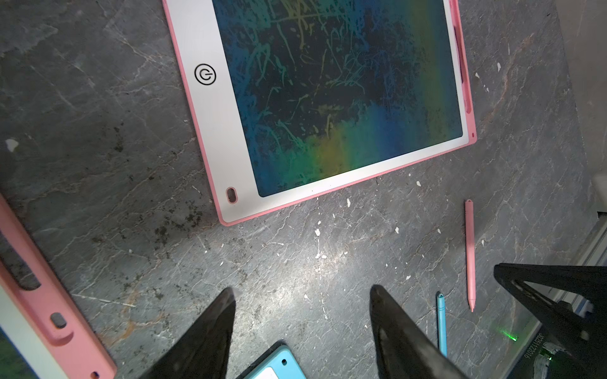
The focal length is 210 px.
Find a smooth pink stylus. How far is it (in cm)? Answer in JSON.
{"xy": [471, 271], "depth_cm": 24.0}
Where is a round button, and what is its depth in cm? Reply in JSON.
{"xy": [205, 74], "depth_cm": 13.7}
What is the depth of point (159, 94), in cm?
13.1
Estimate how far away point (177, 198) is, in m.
0.135
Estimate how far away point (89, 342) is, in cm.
11.7
